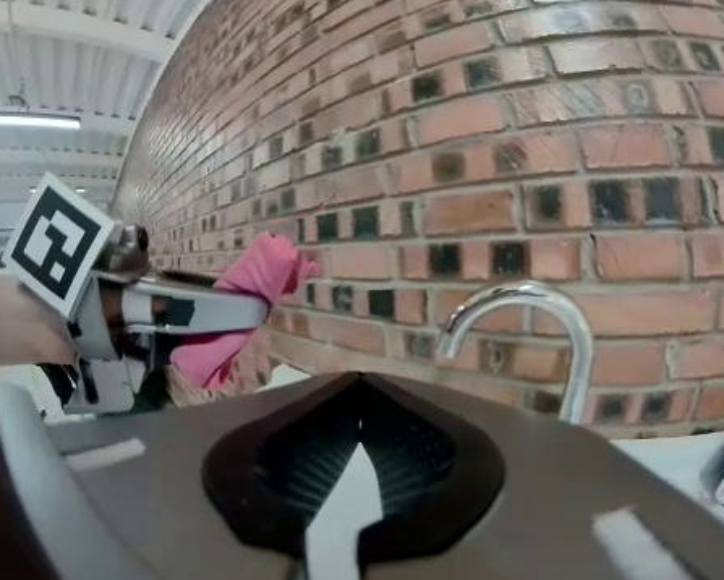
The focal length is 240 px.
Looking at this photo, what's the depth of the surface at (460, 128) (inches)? 10.0 in
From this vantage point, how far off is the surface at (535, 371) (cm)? 26.4 cm
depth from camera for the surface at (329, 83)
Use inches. 13.4 in
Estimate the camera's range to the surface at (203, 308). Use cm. 15.5 cm
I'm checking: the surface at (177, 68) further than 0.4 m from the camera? Yes
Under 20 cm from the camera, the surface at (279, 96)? No
